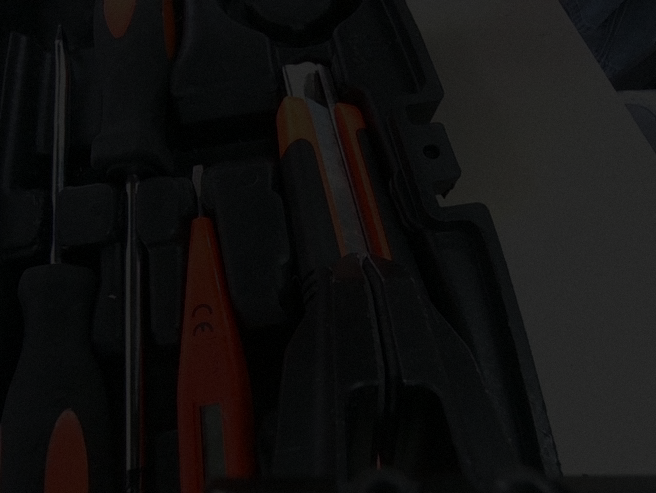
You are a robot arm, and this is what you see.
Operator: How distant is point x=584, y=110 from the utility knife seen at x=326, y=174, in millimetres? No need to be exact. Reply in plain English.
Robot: About 115 mm apart.
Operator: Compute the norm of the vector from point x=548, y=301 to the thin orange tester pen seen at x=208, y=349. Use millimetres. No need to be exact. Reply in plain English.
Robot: That's roughly 104 mm.
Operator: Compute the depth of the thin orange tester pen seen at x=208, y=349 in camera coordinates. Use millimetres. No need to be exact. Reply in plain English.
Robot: It's 101 mm away.
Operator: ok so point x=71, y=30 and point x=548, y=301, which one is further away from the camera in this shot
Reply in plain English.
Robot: Point x=71, y=30 is further away.
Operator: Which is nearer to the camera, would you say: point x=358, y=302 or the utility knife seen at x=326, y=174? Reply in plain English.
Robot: The nearer one is point x=358, y=302.
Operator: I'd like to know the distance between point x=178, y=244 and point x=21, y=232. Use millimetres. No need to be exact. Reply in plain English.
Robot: Estimated: 45 mm.
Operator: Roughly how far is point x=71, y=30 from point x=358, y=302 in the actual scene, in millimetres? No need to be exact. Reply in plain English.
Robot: About 155 mm.
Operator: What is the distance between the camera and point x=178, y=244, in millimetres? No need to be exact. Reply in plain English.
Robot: Looks like 113 mm.
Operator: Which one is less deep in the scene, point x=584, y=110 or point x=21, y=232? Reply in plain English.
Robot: Point x=21, y=232 is closest.
